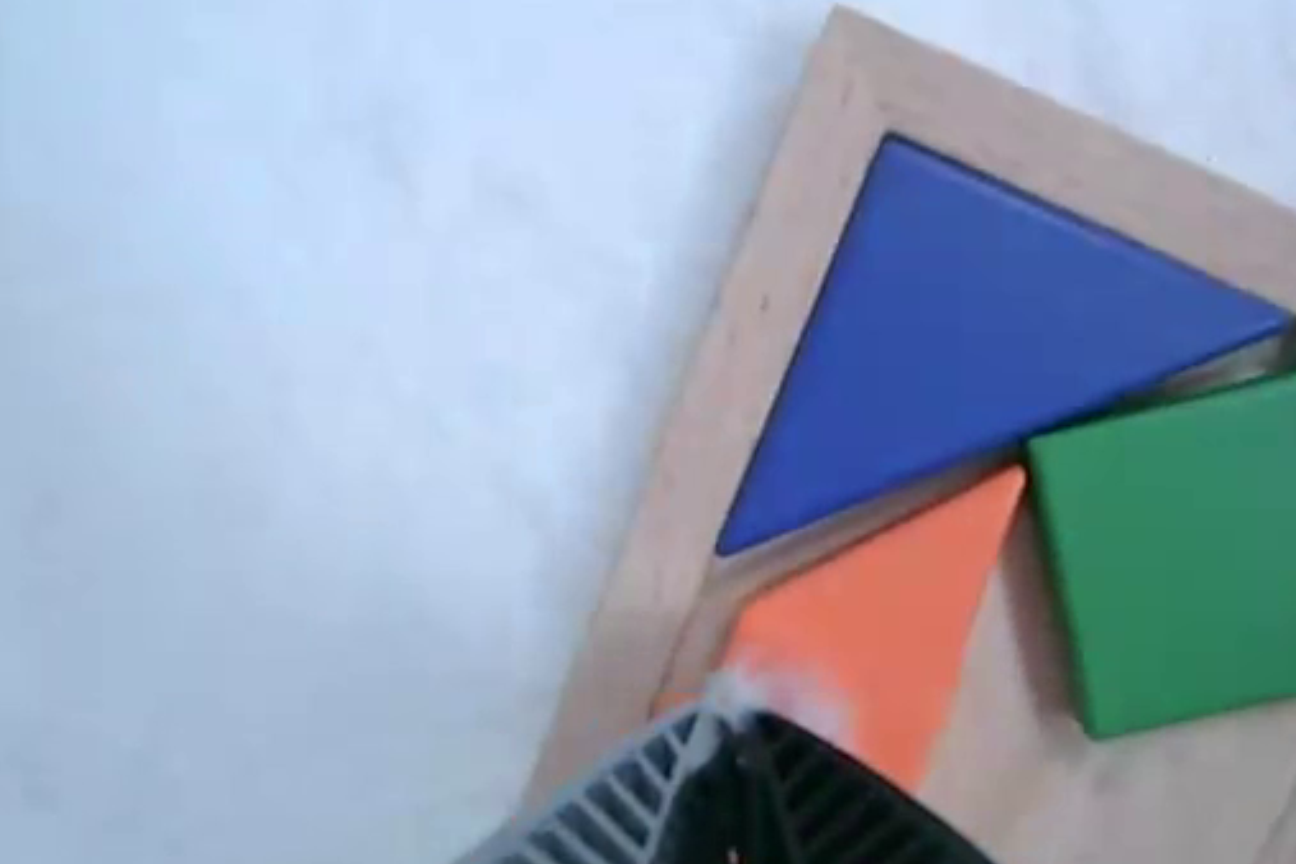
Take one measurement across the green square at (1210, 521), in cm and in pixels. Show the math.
True size ~ 3.4 cm
Endpoints: (1184, 403), (1250, 702)
Size in pixels = sqrt((1250 - 1184)**2 + (702 - 403)**2) = 306 px
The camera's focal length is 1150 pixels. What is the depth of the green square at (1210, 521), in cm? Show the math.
Distance from the camera = focal length * true size / size in pixels = 1150 * 3.4 / 306 = 12.8 cm
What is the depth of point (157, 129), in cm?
12.9
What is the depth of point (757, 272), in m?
0.124
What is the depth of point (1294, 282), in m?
0.122
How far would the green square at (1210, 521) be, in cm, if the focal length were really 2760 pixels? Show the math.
Distance from the camera = focal length * true size / size in pixels = 2760 * 3.4 / 306 = 30.7 cm
